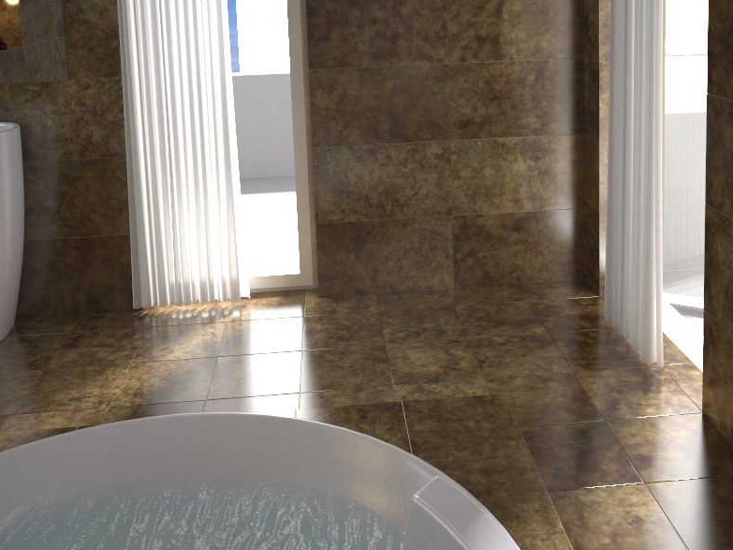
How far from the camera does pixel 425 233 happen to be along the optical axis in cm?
383

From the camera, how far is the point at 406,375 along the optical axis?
3.18 metres

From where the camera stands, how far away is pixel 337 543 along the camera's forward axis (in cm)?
223

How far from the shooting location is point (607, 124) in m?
3.49

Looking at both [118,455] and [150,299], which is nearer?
[118,455]

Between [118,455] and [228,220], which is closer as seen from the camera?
[118,455]

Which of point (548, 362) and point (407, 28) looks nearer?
point (548, 362)

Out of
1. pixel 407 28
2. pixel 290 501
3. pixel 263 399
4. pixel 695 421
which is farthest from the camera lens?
pixel 407 28

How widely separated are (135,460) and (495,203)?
6.49ft

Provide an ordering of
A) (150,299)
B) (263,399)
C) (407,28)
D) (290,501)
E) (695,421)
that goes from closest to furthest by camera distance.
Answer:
(290,501), (695,421), (263,399), (407,28), (150,299)

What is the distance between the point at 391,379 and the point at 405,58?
1386 mm

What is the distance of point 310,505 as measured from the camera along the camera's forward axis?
7.78ft

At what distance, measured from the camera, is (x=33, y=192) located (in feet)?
12.0

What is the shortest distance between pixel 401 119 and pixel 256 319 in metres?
1.09

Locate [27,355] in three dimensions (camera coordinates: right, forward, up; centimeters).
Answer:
(-137, 349, -31)

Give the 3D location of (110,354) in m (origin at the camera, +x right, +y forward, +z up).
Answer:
(-1.03, 3.46, -0.30)

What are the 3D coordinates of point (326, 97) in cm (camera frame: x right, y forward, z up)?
(-18, 358, 78)

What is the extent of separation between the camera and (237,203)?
373 cm

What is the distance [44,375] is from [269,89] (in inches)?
130

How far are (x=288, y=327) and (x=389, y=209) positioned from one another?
691 mm

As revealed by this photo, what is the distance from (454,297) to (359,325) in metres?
0.51

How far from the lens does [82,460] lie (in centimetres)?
250

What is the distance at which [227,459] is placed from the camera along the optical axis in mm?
2528
